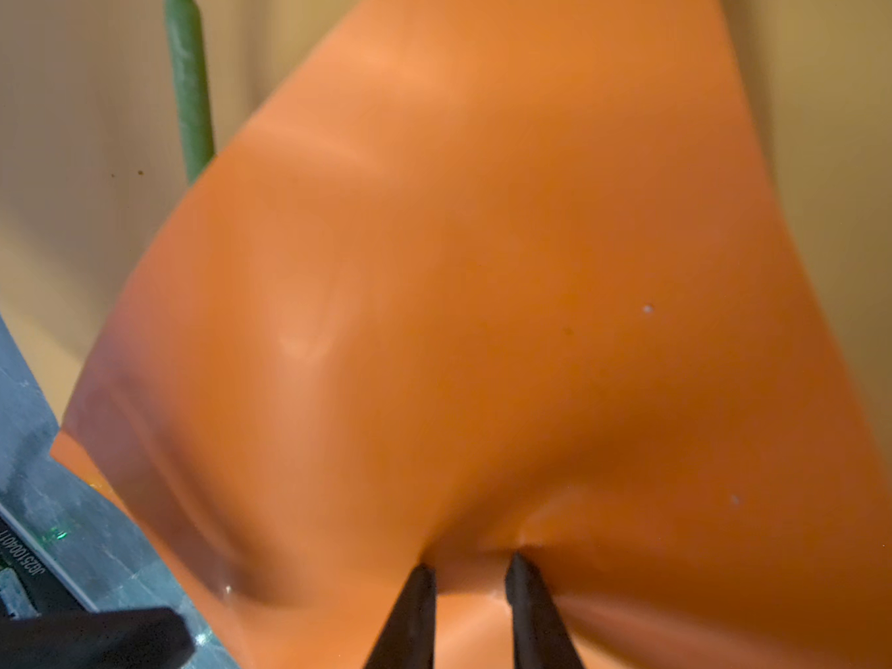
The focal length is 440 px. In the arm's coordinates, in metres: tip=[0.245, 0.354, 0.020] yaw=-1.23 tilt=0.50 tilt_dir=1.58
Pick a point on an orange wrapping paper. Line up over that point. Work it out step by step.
Orange wrapping paper: at (626, 424)
Going straight down, the gripper lands at: (470, 583)
Offset right in the image ≈ 0.029 m
Offset up in the image ≈ 0.043 m
Image right, in the arm's axes = (cos(yaw), sin(yaw)) = (cos(-1.23), sin(-1.23)) = (0.334, -0.942)
Image up, in the arm's axes = (-sin(yaw), cos(yaw)) = (0.942, 0.334)
Move = offset right · image right + offset up · image up = 0.029 · (0.334, -0.942) + 0.043 · (0.942, 0.334) = (0.050, -0.013) m
New position = tip + move = (0.245, 0.354) + (0.050, -0.013) = (0.295, 0.341) m
Length of the move = √(0.050² + (-0.013)²) = 0.052 m
Lined up to begin with (within 0.02 m)? 0.052 ≥ 0.02, so no
